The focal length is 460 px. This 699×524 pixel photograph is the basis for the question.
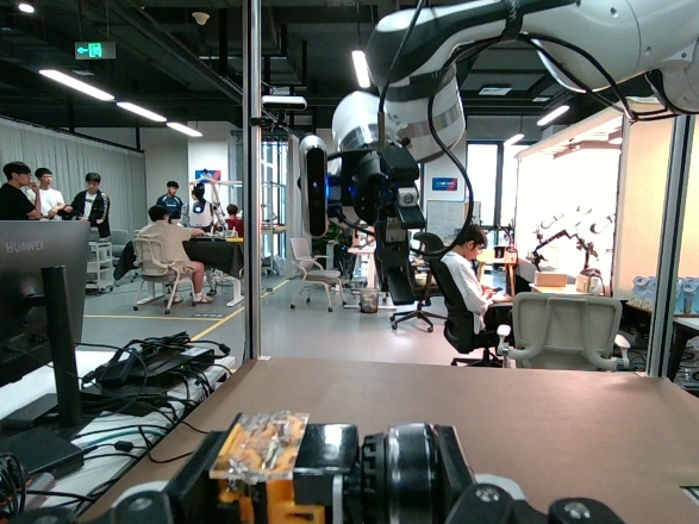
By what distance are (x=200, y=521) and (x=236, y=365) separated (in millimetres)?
1413

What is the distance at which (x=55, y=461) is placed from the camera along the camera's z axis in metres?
0.796

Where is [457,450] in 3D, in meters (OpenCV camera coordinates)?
(0.033, 0.057, 0.136)

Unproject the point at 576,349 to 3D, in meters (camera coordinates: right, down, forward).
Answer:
(1.016, 0.391, 2.017)

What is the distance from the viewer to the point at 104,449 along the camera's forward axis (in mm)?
883

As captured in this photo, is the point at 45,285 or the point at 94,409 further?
the point at 94,409

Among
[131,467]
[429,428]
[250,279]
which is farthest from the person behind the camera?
[250,279]

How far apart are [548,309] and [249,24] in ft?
5.361

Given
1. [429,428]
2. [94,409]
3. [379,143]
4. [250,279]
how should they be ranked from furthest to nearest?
[250,279] > [94,409] > [379,143] > [429,428]

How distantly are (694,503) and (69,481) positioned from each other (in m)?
1.006

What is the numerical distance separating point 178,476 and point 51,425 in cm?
107.2

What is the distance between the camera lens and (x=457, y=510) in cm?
10.4

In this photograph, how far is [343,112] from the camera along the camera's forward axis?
60.7 centimetres

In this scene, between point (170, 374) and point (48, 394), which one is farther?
point (170, 374)

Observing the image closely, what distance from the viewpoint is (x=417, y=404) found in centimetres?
107.6

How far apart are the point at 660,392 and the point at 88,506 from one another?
1.278 metres

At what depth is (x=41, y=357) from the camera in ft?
3.295

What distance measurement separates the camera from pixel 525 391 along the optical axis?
1.150 meters

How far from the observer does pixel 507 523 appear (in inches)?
3.91

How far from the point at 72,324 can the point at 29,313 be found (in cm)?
11.8

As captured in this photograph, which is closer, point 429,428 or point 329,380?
point 429,428

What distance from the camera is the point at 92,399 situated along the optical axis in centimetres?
107.8

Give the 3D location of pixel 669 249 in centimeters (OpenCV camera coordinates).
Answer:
(90.2, -3.5, 126.6)
